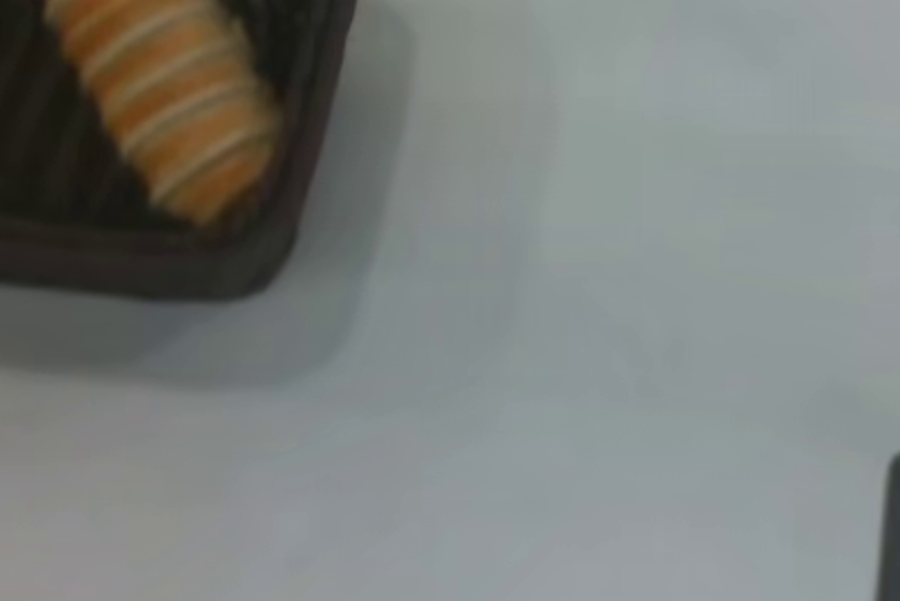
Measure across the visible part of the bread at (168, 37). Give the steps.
Physical size: about 6.1 cm
Endpoints: (85, 86), (223, 7)
Apparent size = sqrt((223 - 85)^2 + (86 - 7)^2) = 159 px
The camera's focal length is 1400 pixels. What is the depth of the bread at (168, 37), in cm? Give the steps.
Depth = focal length * physical size / apparent size = 1400 * 6.1 / 159 = 53.7 cm
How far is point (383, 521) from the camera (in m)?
0.51
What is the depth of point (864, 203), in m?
0.57
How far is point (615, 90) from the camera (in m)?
0.61
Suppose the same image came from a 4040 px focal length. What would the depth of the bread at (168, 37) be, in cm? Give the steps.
Depth = focal length * physical size / apparent size = 4040 * 6.1 / 159 = 155.0 cm
